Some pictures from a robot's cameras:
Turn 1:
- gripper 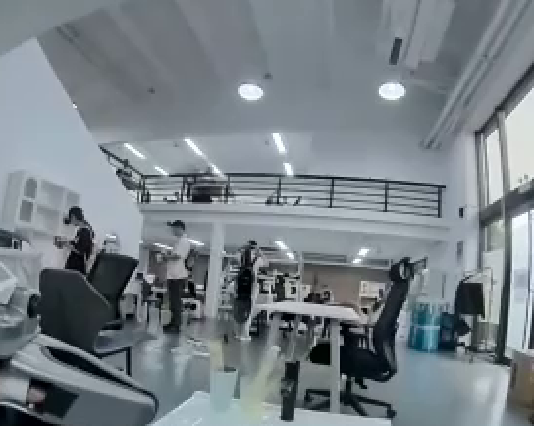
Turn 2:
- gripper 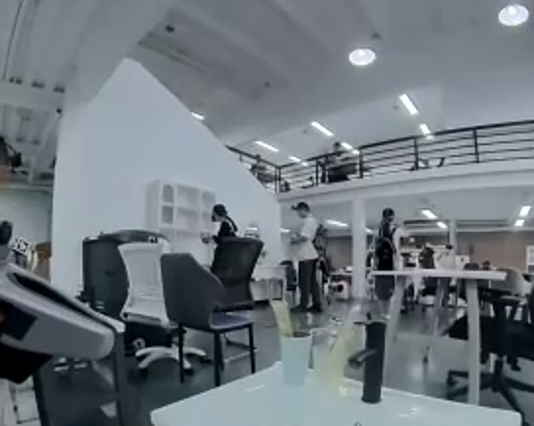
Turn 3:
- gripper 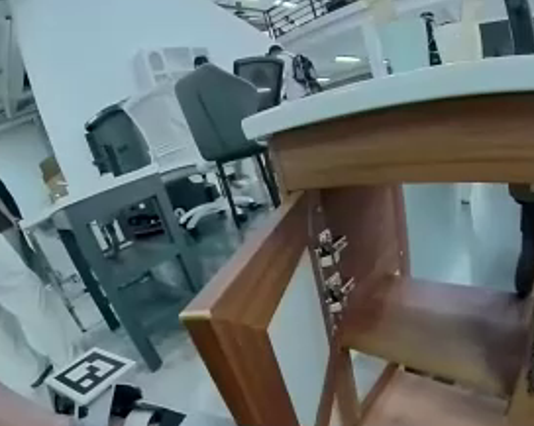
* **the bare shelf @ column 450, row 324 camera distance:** 0.40 m
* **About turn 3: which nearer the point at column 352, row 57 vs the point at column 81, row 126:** the point at column 81, row 126
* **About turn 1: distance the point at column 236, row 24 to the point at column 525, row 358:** 6.54 m
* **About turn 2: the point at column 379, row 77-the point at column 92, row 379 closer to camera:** the point at column 92, row 379
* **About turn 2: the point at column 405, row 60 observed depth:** 5.80 m
